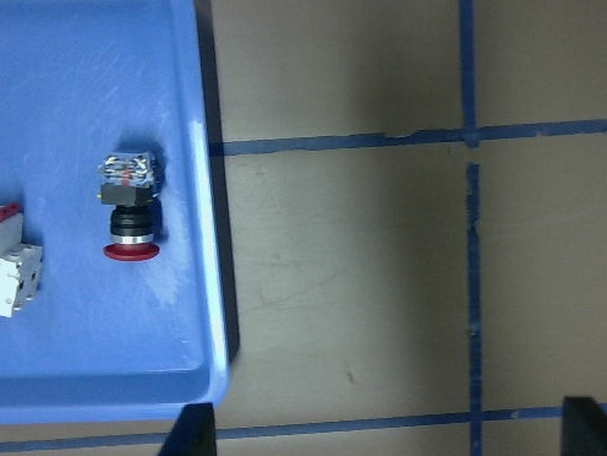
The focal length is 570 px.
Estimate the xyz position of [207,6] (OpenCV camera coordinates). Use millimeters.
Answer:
(-61, -141, 360)

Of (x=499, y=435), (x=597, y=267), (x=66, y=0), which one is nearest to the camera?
(x=66, y=0)

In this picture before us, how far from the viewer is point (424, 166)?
388mm

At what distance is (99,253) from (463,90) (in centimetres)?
27.5

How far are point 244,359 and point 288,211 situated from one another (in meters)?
0.120

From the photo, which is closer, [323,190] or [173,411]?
[323,190]

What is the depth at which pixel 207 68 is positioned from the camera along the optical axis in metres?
0.371

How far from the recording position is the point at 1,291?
38.5 cm

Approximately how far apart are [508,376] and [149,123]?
32.4 centimetres

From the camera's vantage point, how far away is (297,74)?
1.219 feet

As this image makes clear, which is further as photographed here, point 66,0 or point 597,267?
point 597,267

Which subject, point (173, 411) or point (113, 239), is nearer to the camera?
point (113, 239)

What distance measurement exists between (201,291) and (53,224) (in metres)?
0.111

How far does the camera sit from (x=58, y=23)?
14.34 inches

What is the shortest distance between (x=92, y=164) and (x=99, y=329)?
0.121m

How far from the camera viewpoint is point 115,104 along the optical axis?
0.378 metres

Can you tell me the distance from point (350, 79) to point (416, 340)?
199 millimetres

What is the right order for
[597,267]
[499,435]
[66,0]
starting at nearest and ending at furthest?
1. [66,0]
2. [597,267]
3. [499,435]

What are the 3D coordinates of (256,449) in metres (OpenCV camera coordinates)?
(-0.037, 0.174, 0.457)

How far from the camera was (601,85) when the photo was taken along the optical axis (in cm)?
36.9

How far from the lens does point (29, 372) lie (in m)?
0.436

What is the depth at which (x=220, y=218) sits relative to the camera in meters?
0.401

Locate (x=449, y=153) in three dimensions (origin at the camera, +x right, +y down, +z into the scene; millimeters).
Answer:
(101, -51, 385)
